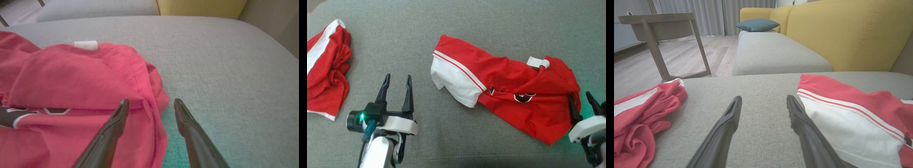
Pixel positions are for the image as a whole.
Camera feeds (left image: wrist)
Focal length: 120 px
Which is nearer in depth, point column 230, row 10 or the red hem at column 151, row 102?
red hem at column 151, row 102
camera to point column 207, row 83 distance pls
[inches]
6.6
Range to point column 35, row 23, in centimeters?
30.6
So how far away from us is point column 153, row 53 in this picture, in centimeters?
20.2
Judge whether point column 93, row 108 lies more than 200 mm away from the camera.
no
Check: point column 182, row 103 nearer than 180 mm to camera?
yes
